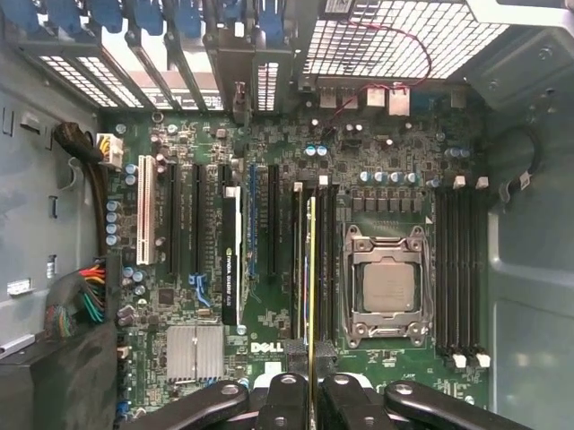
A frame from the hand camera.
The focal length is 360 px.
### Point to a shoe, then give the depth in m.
This image doesn't seem to have a shoe in it.

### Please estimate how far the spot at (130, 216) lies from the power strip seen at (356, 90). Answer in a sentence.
I can't answer that: there isn't a power strip in the photo.

### For this image, is the spot at (505, 171) less than 0.2 m away from the camera? Write 1 for yes and 0 for no.
0

### For this image, determine the depth of the CPU socket. Answer in a sentence.
The estimated depth of the CPU socket from the camera is 0.295 m.

